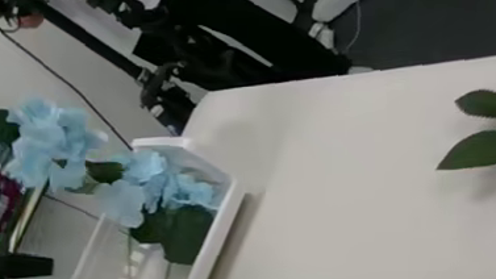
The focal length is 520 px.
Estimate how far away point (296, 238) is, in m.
0.591
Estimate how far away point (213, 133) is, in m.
0.948
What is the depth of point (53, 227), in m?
2.218
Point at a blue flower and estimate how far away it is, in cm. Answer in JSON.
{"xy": [126, 204], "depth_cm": 73.3}
